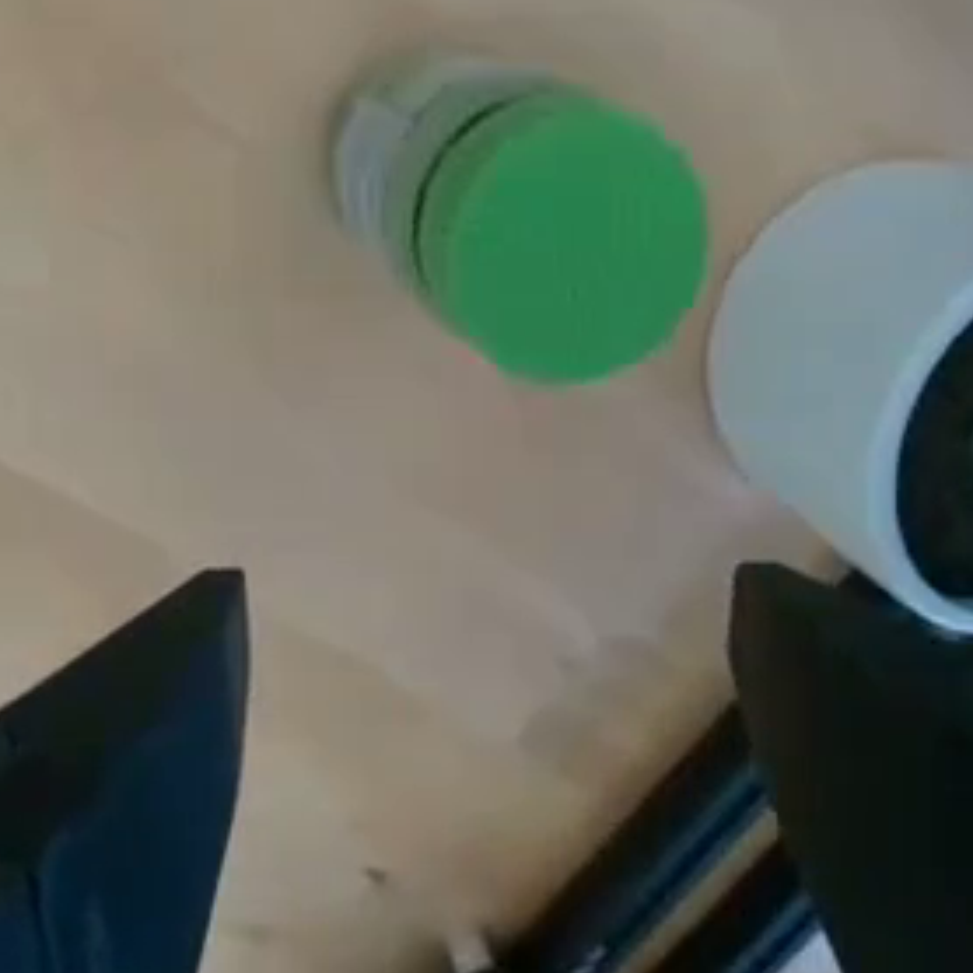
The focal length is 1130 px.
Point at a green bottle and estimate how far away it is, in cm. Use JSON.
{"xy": [530, 218], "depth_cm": 17.1}
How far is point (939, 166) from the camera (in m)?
0.26
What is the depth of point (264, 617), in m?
0.28
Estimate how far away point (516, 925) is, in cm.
33.6
